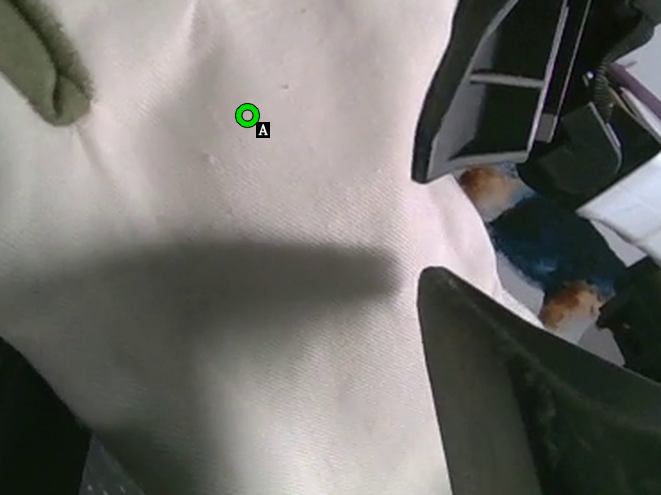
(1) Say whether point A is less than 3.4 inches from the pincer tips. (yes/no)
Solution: yes
